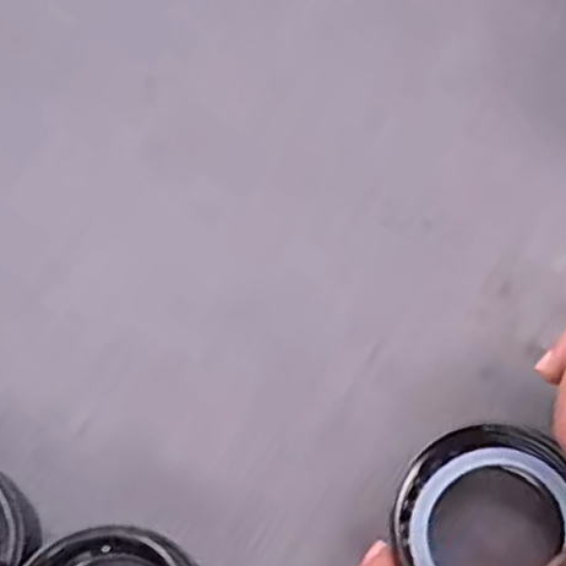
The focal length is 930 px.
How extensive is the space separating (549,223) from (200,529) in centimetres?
19.1

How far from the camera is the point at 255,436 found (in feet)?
1.158

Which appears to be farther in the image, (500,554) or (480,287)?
(480,287)

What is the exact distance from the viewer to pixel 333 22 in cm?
44.8

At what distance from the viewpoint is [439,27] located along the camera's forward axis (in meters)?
0.442

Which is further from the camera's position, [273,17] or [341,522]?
[273,17]

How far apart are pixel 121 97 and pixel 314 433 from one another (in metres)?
0.189

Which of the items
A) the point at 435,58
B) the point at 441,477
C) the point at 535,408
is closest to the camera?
the point at 441,477

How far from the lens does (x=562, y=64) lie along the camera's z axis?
432 mm

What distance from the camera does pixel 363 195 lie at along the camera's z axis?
39.8 centimetres

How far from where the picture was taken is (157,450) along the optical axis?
35.1 centimetres

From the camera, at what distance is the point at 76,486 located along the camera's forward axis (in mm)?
346

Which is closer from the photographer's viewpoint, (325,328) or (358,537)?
(358,537)

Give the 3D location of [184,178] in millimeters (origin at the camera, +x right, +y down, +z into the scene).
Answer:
(-42, -45, 413)

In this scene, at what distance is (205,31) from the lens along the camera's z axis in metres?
0.456

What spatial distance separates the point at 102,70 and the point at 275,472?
0.218m

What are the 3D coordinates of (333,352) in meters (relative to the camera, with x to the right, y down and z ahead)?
(0.021, 0.028, 0.369)

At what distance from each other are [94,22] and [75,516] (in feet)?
0.824

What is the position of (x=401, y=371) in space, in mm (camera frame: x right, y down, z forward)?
(47, 35, 361)

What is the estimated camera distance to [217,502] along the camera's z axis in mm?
340

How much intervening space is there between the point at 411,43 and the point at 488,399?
0.588 feet

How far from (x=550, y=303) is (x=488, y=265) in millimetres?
30

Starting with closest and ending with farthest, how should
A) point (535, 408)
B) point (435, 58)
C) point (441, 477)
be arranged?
point (441, 477) < point (535, 408) < point (435, 58)
